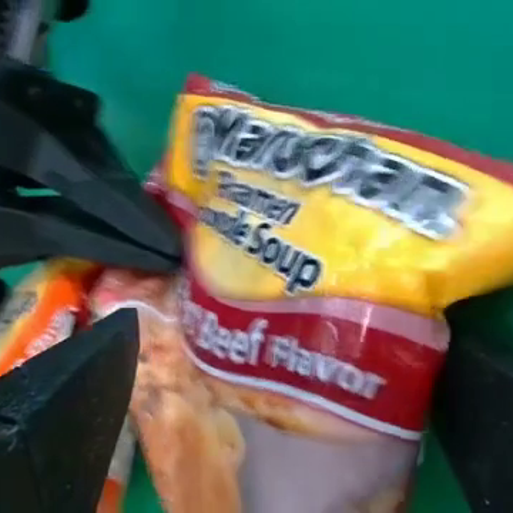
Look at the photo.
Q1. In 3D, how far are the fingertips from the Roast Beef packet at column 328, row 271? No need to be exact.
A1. The straight-line distance between the gripper tips and the Roast Beef packet at column 328, row 271 is 3 cm.

